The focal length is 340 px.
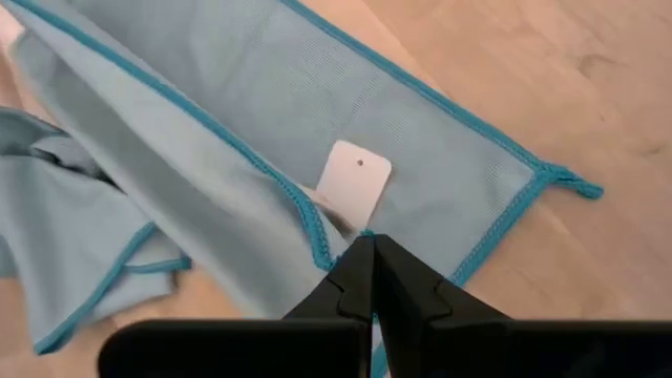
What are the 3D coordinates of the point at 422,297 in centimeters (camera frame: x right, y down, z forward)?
(1.7, 2.0, 6.5)

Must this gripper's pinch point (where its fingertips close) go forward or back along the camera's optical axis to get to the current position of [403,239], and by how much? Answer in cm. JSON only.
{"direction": "forward", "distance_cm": 6.6}

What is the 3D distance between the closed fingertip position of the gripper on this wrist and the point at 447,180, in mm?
78

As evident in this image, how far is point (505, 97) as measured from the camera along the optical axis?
160 mm

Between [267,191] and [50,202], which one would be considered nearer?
[267,191]

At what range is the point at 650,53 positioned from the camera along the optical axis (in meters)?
0.14

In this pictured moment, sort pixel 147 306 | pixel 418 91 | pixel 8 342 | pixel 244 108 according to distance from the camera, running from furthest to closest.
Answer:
pixel 8 342
pixel 147 306
pixel 244 108
pixel 418 91

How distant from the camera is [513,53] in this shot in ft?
0.52

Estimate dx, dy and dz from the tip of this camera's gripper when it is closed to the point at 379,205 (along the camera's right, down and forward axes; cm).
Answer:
(1.2, -1.1, 7.1)

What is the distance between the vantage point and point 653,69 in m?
0.14

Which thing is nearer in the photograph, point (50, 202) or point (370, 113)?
point (370, 113)

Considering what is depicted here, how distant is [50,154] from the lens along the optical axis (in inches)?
9.30

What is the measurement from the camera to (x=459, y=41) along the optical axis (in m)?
0.17

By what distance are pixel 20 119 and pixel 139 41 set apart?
105mm

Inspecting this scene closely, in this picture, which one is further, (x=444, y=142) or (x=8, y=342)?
(x=8, y=342)

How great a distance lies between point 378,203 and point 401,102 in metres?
0.06

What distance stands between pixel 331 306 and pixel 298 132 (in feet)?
0.50

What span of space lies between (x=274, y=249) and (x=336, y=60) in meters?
0.11

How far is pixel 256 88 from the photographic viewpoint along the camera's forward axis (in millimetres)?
215

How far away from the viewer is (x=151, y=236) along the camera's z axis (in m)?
0.22

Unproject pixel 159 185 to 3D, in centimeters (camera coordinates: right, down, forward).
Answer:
(-11.7, -0.4, 22.2)

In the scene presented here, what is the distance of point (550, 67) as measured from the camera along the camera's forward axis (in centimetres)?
15.3

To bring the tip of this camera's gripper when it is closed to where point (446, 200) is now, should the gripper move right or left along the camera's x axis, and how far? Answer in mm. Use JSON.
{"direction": "right", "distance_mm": 44}

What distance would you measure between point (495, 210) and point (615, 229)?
0.05 meters

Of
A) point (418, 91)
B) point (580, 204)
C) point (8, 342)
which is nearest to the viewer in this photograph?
point (580, 204)

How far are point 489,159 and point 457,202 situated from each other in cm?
2.5

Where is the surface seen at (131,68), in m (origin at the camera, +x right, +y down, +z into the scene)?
(-0.133, -0.080, 0.218)
